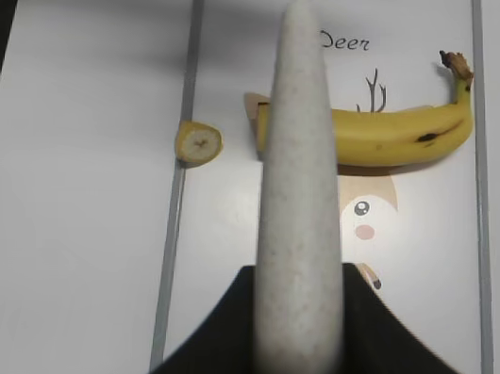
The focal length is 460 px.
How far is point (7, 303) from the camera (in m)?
0.31
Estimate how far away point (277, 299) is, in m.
0.09
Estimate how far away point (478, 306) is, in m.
0.32
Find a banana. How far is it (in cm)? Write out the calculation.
Position in the image: (198, 138)
Endpoints: (177, 138), (221, 149)
Size in pixels = √((221 - 177)² + (149 - 138)²) = 45 px
Physical size ≈ 3.1 cm
Depth = focal length × physical size / size in pixels = 460 × 3.1 / 45 = 31.7 cm
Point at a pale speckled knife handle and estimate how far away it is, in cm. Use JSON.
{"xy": [298, 322], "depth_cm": 8.8}
